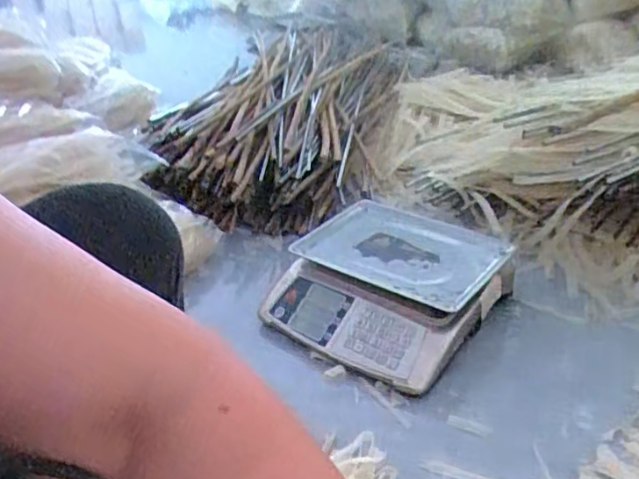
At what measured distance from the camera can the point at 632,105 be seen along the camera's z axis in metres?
1.108

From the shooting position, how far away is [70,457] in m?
0.257

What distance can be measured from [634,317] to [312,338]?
56.8cm

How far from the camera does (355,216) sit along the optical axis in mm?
1249

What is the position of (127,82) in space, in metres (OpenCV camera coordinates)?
(-0.558, -0.456, 1.837)

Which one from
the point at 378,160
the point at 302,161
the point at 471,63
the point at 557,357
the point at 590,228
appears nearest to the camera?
the point at 557,357

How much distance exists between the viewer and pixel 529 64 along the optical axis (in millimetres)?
2053

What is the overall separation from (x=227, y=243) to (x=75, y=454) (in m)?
1.132

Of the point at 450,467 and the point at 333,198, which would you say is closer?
the point at 450,467

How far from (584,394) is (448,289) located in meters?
0.255

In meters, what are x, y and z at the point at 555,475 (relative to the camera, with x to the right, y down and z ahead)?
(0.310, 0.310, 0.830)

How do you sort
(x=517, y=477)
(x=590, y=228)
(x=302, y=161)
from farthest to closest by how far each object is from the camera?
(x=302, y=161), (x=590, y=228), (x=517, y=477)

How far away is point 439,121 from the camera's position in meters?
1.900

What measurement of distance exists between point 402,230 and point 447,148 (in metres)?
0.439

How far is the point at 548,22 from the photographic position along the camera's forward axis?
2595 millimetres

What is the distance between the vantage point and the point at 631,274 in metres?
1.143

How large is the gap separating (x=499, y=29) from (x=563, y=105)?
1589 millimetres

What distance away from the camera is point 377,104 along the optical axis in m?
1.867

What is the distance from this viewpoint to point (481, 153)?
135.9 centimetres

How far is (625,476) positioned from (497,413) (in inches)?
7.30

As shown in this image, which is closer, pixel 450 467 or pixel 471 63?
pixel 450 467

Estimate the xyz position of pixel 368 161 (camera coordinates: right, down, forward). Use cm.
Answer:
(12.4, -19.8, 161.0)

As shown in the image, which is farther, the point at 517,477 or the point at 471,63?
the point at 471,63
